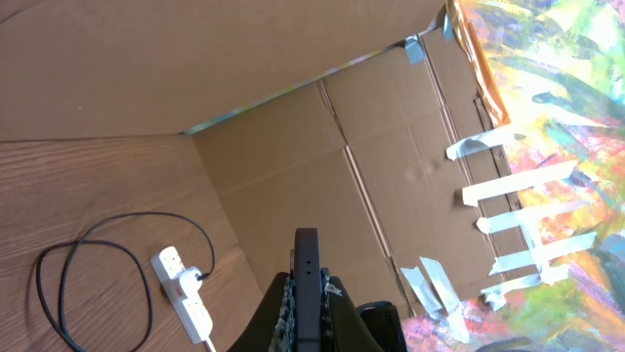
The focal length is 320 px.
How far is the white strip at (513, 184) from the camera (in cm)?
90.6
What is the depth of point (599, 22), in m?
0.860
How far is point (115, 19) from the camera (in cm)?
29.6
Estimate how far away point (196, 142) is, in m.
1.007
